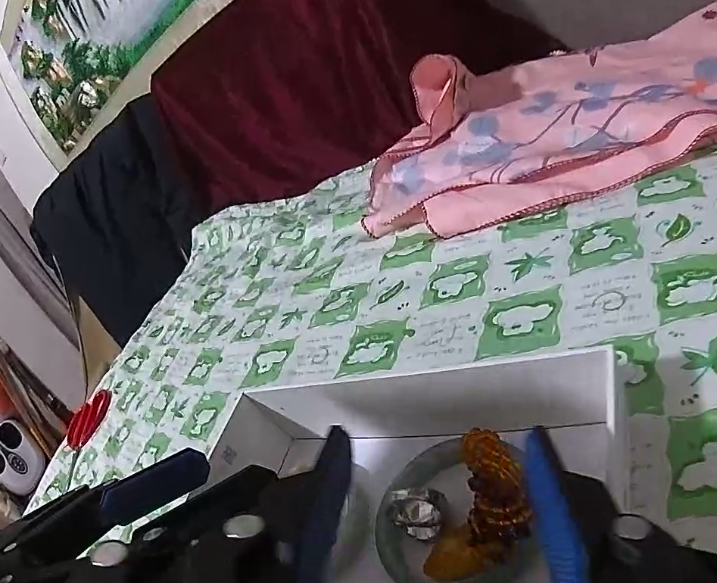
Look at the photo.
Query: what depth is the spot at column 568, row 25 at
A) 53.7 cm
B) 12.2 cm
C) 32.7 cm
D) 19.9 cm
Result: A)
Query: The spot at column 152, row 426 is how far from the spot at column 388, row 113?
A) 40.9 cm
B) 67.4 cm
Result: A)
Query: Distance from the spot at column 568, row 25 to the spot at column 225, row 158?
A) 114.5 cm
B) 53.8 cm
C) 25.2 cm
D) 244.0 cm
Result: B)
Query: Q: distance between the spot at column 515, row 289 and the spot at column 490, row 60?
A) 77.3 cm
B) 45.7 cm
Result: B)
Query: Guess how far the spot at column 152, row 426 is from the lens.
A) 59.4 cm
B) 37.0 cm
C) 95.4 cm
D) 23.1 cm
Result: B)
